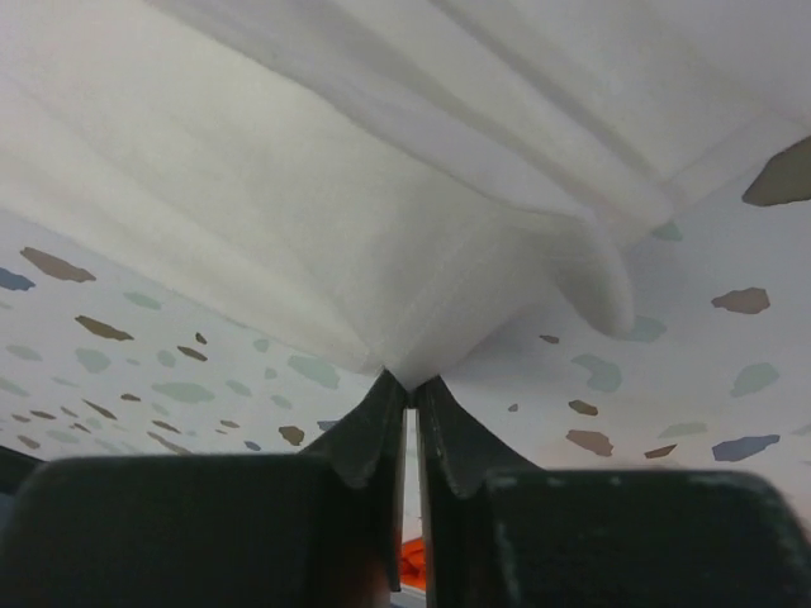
Input: How far is the white cloth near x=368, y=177 from the end effector fingertips?
(A) 6.6 centimetres
(B) 29.7 centimetres
(C) 10.9 centimetres
(D) 18.0 centimetres
Output: A
